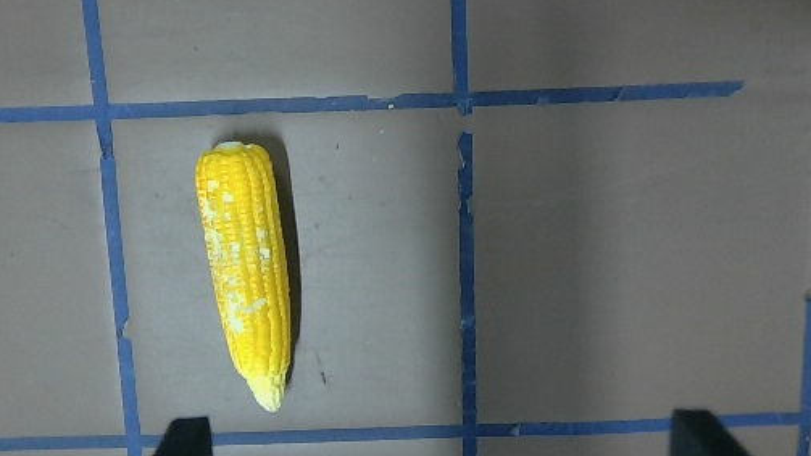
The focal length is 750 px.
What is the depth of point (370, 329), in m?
0.523
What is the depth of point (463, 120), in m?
0.498
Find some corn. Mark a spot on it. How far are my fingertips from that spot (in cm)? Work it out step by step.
Where the fingertips would meet: pixel (434, 432), depth ≈ 16.0 cm
Corn: pixel (237, 202), depth ≈ 45.8 cm
Forward = object depth − fingertip depth = 45.8 − 16.0 = 29.8 cm
Right of the fingertips ≈ -9.8 cm
Down from the fingertips ≈ -3.4 cm
Distance = √(forward² + right² + down²) = √(29.8² + (-9.8)² + (-3.4)²) = 31.6 cm
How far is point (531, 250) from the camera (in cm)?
51.3
